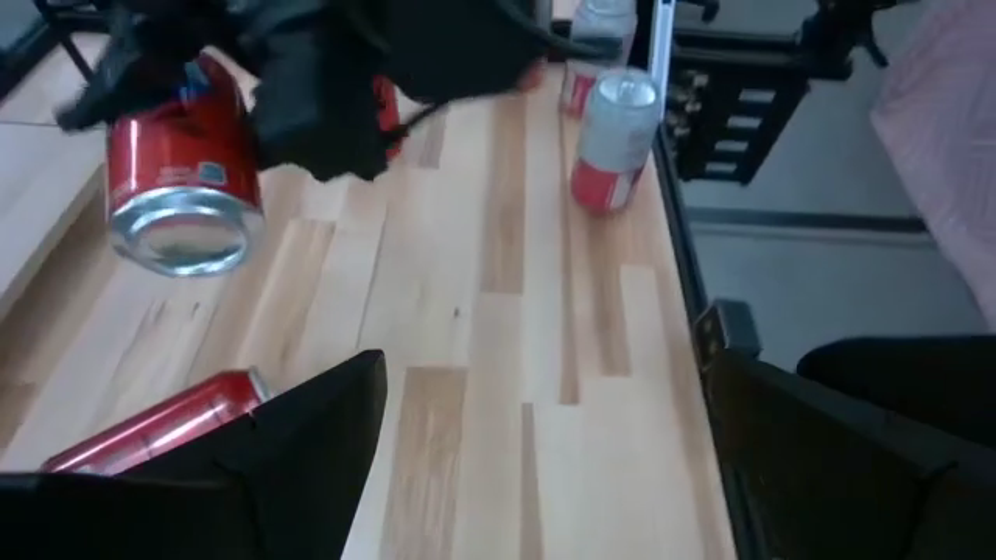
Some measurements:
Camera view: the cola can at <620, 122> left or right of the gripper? right
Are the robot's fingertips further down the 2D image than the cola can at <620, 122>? yes
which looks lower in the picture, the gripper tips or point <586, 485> point <586, 485>
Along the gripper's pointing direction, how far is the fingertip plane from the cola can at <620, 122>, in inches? 13.6
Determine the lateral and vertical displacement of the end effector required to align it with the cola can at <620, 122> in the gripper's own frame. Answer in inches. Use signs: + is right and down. (3.4, -1.6)
